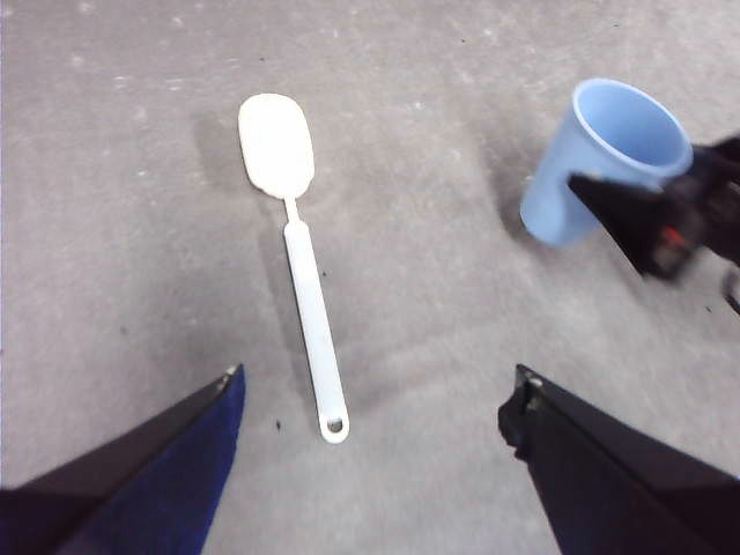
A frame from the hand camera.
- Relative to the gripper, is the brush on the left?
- yes
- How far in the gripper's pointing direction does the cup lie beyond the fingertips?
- 236 mm
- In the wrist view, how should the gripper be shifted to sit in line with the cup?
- right by 146 mm and up by 26 mm
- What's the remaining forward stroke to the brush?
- 245 mm
